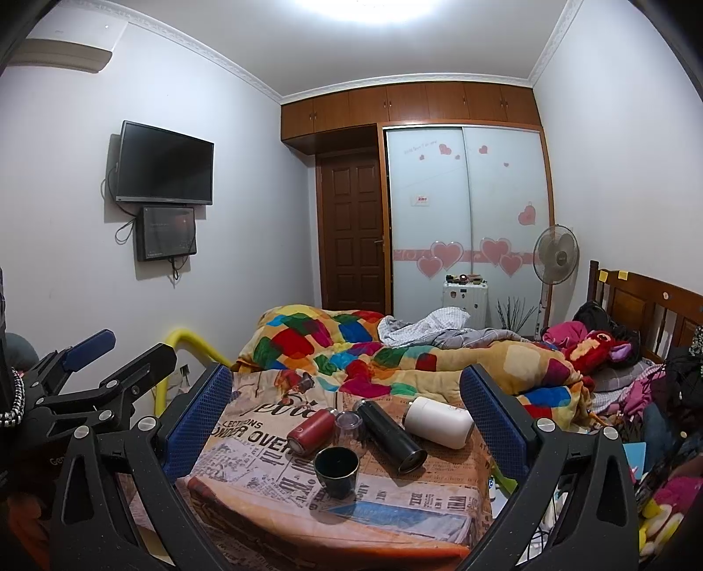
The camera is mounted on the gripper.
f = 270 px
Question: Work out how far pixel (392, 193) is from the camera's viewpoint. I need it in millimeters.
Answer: approximately 2253 millimeters

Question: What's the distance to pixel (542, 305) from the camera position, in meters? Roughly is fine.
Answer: approximately 1.68 meters

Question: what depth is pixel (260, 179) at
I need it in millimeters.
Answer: approximately 2171 millimeters

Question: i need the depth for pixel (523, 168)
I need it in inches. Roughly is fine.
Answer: approximately 71 inches

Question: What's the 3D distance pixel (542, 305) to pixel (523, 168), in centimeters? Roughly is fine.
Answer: approximately 118 centimeters

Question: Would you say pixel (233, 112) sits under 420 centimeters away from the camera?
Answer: yep

